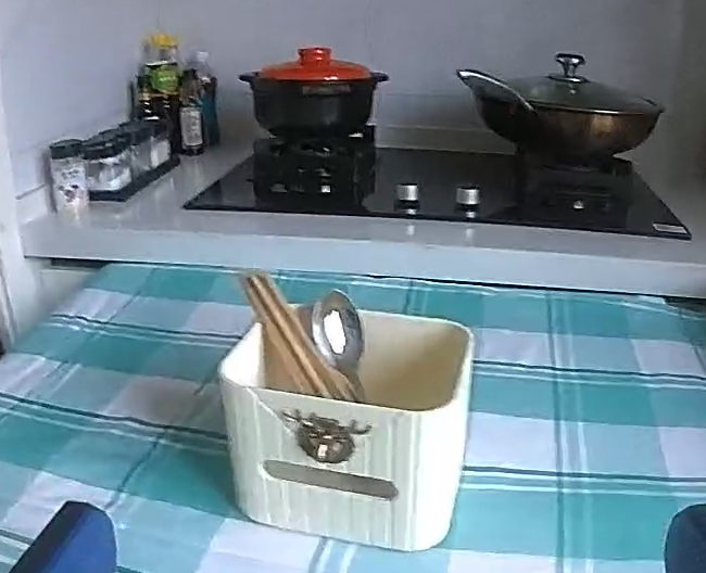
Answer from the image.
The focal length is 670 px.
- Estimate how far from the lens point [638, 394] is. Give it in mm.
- Around 623 mm.
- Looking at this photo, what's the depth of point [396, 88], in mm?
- That's 1341 mm.
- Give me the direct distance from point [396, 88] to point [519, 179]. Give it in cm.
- The distance is about 40.6 cm.
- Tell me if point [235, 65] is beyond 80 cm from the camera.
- Yes
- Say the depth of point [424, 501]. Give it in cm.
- I'd say 43.1 cm.
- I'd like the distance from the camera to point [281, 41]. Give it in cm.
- About 134.0 cm from the camera.
